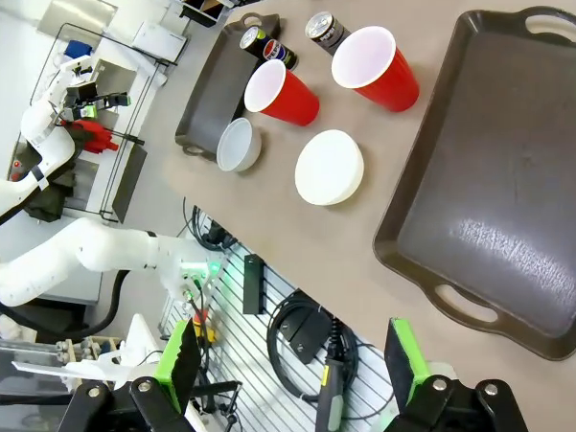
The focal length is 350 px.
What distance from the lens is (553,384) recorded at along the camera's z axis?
0.269 metres

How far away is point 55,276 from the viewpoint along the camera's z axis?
712 millimetres

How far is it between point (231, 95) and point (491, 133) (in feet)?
2.068

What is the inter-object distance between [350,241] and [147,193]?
3236 millimetres

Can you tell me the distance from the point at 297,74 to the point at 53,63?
11.709ft

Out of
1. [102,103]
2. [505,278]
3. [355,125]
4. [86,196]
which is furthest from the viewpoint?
[86,196]

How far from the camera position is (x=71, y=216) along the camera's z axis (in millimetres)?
3695

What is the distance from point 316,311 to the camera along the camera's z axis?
69.2 centimetres

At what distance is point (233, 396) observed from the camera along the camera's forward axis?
2.442 ft

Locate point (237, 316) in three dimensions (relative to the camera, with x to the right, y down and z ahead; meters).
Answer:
(-0.132, 0.261, 0.870)

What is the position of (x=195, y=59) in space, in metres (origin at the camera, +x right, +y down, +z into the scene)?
(-0.941, -1.601, 3.224)

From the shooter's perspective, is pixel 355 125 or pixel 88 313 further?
pixel 88 313

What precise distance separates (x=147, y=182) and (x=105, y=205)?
0.960 metres

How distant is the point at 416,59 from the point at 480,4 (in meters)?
0.148

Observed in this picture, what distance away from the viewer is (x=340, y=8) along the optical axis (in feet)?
2.040

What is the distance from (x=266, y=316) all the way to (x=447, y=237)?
0.515 metres

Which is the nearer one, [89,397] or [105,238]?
[89,397]

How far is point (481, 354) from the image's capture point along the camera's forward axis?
33.9cm

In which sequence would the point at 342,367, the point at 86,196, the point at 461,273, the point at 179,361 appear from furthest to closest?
the point at 86,196, the point at 342,367, the point at 461,273, the point at 179,361

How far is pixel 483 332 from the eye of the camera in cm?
34.5

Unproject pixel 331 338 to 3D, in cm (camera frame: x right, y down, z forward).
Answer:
(8.4, 23.7, 64.3)

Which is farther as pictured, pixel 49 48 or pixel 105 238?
pixel 49 48

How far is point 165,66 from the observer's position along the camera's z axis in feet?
11.791
